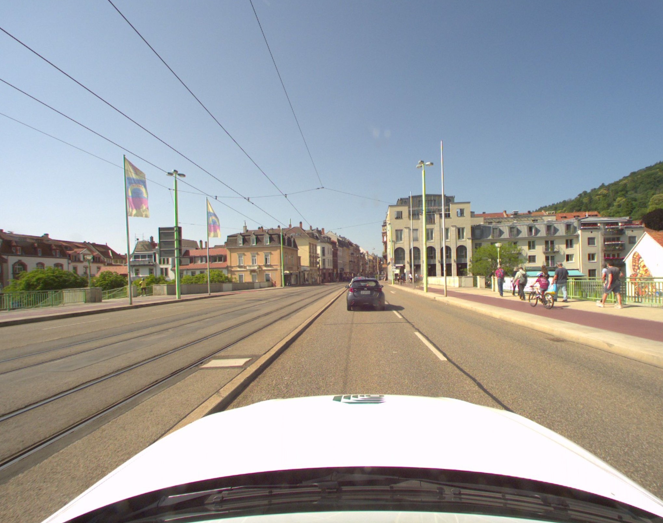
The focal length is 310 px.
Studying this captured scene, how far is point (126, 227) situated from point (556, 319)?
80.4ft

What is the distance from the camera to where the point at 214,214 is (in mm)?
33605

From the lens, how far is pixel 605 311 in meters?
9.59

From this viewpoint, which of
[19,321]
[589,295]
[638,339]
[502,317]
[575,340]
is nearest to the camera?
[638,339]

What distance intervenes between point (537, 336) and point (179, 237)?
2761 cm

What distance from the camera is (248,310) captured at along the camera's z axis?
1490 cm

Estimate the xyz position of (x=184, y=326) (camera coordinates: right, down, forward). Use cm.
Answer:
(-473, 211, 1054)

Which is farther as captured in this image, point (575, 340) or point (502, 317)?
point (502, 317)

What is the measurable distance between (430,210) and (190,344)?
5860cm

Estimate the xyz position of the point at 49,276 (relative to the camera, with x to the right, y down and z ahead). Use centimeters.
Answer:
(-4830, 262, 5803)

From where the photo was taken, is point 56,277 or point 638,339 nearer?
point 638,339

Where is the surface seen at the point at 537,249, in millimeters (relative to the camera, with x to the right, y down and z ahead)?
(37300, -2076, 54376)

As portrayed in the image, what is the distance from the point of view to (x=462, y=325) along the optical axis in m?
9.25

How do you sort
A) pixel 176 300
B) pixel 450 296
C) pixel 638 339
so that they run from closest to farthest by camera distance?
pixel 638 339 → pixel 450 296 → pixel 176 300

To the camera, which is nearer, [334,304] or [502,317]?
[502,317]

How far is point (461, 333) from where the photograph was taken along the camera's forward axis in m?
8.04

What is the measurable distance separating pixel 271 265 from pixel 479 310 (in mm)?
53801

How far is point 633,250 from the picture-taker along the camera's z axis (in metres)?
44.2

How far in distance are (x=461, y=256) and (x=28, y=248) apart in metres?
95.8

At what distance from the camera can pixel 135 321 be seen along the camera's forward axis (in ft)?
43.8

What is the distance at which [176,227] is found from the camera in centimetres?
2777

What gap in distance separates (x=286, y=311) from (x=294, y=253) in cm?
5756

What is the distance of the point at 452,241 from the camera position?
56.7 m
